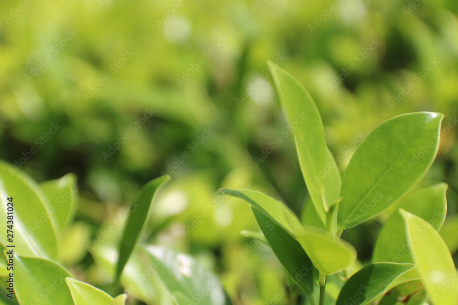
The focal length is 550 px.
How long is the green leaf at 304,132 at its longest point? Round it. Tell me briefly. Estimated 5 centimeters.
